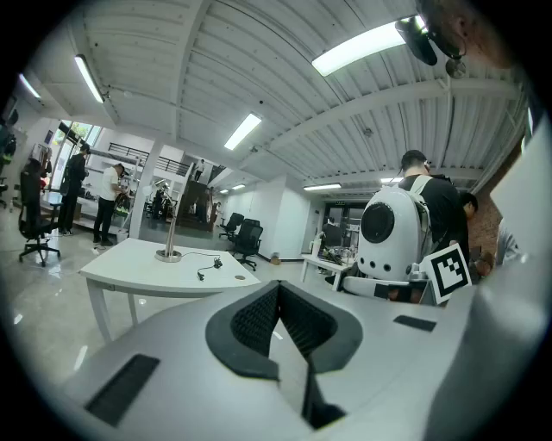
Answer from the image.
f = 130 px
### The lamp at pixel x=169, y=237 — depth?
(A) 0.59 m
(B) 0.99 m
A

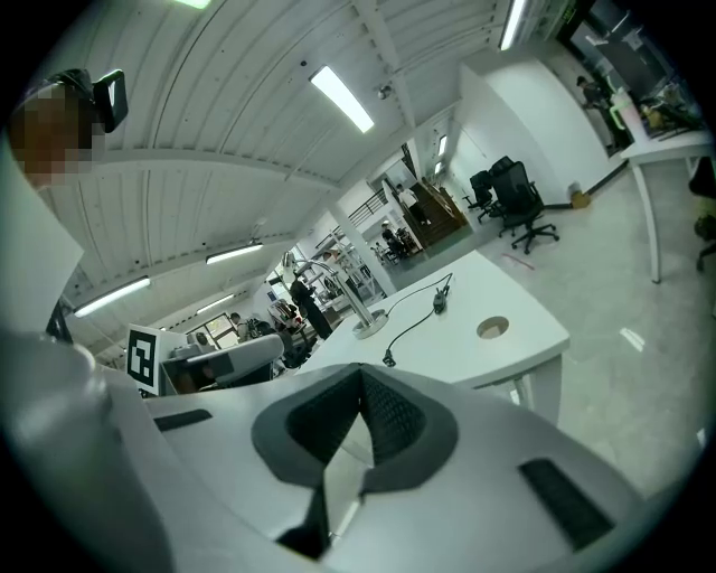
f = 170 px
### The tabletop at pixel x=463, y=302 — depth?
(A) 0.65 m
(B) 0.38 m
B

